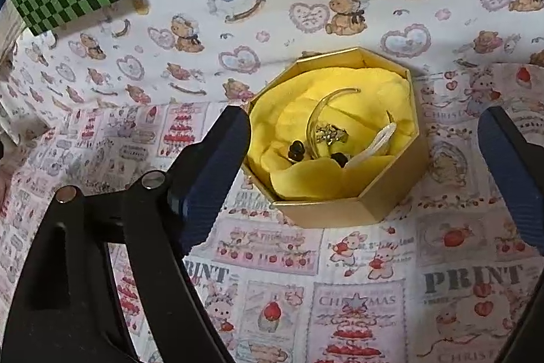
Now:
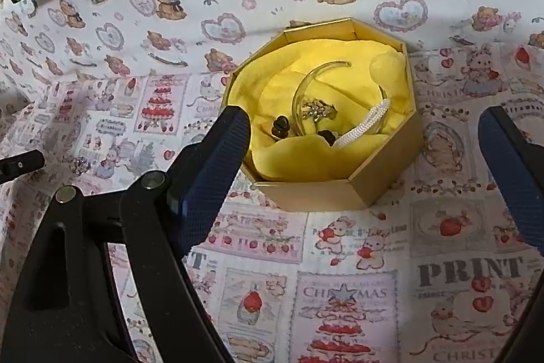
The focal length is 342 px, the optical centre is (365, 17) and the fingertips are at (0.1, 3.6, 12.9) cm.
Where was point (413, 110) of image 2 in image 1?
[418, 132]
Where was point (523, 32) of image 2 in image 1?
[523, 52]
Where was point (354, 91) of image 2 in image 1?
[363, 115]
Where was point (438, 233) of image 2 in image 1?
[442, 244]
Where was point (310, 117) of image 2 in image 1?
[324, 140]
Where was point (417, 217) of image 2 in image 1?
[423, 230]
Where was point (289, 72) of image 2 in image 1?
[303, 99]
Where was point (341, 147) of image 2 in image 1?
[352, 167]
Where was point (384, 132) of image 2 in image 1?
[392, 153]
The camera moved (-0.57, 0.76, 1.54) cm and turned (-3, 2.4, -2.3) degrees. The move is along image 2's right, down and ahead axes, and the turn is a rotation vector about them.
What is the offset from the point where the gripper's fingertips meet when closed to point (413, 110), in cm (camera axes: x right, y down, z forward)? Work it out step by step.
Same point in image 1: (418, 132)
Lens distortion: too large to triangulate
Depth by eye ≈ 16.8 cm
Right of the camera = (x − centre x) × depth / focal length = (413 − 365) × 16.8 / 342 = 2.4 cm
Down from the camera = (y − centre y) × depth / focal length = (110 − 17) × 16.8 / 342 = 4.6 cm
Offset = (right, down, depth) − fingertips = (2.4, 4.6, 16.8) − (0.1, 3.6, 12.9) = (2.3, 1.0, 3.9) cm
Would closing now pinch that exact spot? no
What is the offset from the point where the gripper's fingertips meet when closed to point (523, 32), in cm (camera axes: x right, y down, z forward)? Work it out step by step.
Same point in image 1: (523, 52)
Lens distortion: too large to triangulate
Depth by eye ≈ 24.0 cm
Right of the camera ≈ 12.0 cm
Down from the camera ≈ 1.1 cm
Offset = (right, down, depth) − fingertips = (12.0, 1.1, 24.0) − (0.1, 3.6, 12.9) = (11.9, -2.5, 11.1) cm
Would closing now pinch that exact spot? no
